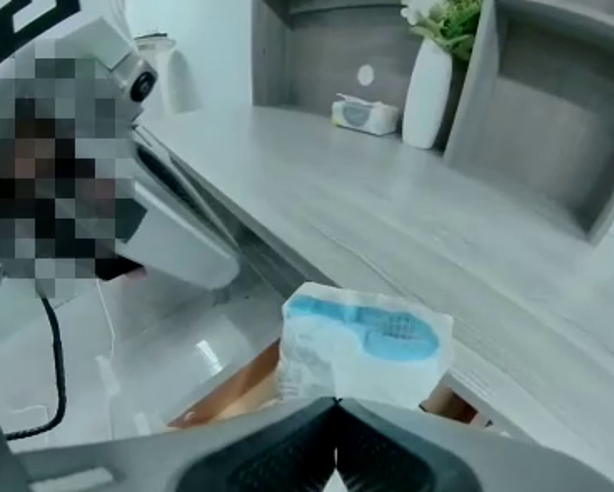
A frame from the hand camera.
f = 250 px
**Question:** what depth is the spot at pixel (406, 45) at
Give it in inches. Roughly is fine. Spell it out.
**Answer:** seventeen inches

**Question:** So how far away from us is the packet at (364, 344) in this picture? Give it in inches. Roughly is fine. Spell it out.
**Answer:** five inches

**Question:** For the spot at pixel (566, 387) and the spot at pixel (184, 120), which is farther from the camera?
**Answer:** the spot at pixel (184, 120)

